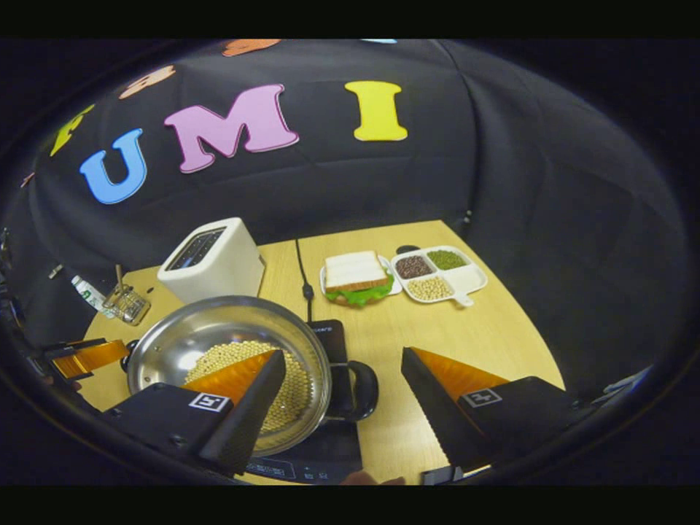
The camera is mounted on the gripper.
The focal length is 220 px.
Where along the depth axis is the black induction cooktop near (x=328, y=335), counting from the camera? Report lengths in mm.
258 mm

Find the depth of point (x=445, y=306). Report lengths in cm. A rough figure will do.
31 cm

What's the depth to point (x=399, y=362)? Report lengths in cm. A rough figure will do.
24 cm

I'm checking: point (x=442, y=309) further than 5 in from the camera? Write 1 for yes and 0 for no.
1

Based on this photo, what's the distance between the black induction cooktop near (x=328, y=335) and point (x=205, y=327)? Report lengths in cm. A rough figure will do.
16 cm

